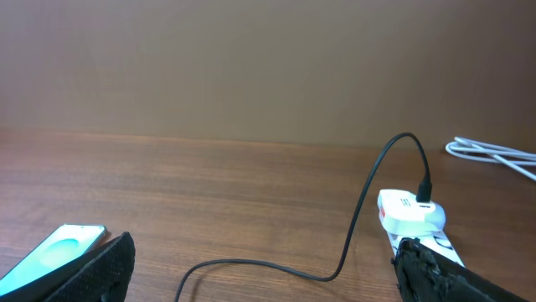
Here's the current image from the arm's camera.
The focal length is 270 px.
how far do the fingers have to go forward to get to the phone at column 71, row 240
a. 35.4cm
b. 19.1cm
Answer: b.
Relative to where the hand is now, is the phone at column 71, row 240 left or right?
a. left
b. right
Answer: a.
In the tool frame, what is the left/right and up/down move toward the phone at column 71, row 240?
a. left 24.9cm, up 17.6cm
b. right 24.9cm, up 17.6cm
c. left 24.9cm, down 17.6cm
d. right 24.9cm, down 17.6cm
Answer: c.
